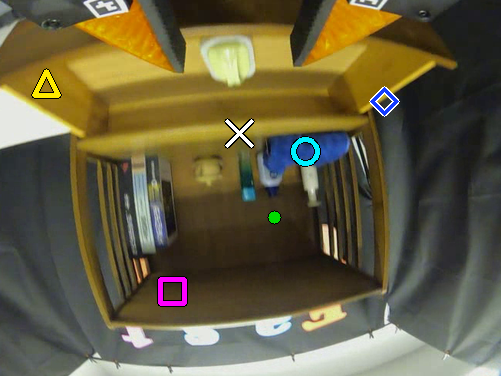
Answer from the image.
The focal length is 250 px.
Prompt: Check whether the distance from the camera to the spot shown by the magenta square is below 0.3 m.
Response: no

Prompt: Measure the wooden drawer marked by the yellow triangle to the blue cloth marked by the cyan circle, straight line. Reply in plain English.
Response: Estimated: 0.499 m.

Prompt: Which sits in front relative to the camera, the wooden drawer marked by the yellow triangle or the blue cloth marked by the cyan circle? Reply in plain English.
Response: Looks like the wooden drawer.

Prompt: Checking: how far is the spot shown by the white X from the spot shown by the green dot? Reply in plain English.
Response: approx 0.429 m

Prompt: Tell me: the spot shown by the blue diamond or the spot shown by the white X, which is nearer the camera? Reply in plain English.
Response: The spot shown by the white X is closer to the camera.

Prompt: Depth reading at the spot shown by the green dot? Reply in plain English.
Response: Around 0.817 m.

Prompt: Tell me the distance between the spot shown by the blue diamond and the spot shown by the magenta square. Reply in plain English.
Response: ~1.317 m

